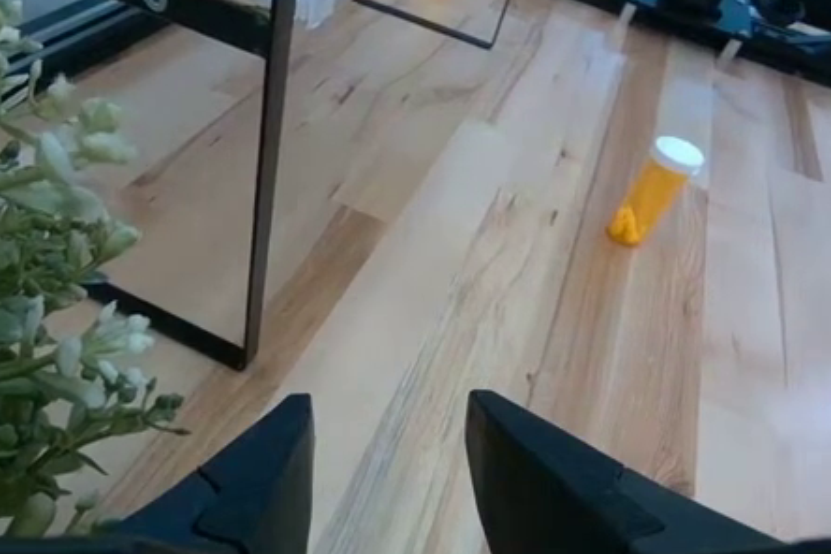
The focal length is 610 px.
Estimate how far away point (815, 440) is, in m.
0.286
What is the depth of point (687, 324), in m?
0.326
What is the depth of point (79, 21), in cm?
40.1
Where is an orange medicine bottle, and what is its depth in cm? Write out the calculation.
Position in the image: (674, 161)
Opposite edges: (629, 244), (685, 140)
Span in pixels = √((685 - 629)² + (244 - 140)²) = 118 px
Actual span ≈ 6.4 cm
Depth = focal length × actual span / span in pixels = 610 × 6.4 / 118 = 33.1 cm
